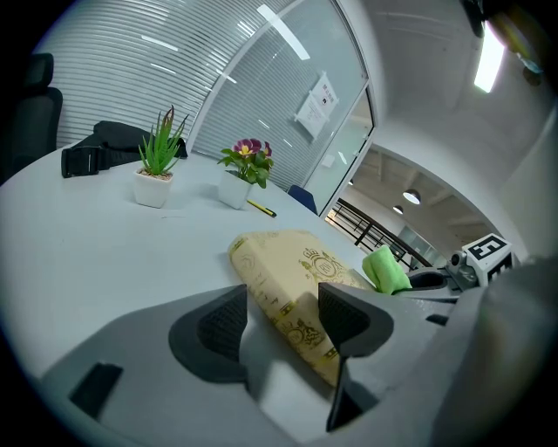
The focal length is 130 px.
Which one is more distant from the lens: the spot at pixel column 377, row 136 or the book at column 289, row 261? Format: JSON -> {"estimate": "spot at pixel column 377, row 136"}
How far is the spot at pixel column 192, row 281 away from the book at column 289, row 261 (cm)? Format: JSON -> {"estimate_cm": 9.8}
For this image, determine the depth of the spot at pixel column 390, row 149. Measure in cm. Format: JSON -> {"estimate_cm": 162.1}
The spot at pixel column 285, row 134 — depth (cm)? Format: JSON -> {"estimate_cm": 85.1}
Looking at this photo, would you say the spot at pixel column 192, row 281 is nearer to the camera than the spot at pixel column 200, row 127? Format: JSON -> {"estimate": true}
I'm checking: the spot at pixel column 233, row 210 further than 18 centimetres from the camera? Format: JSON -> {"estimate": true}
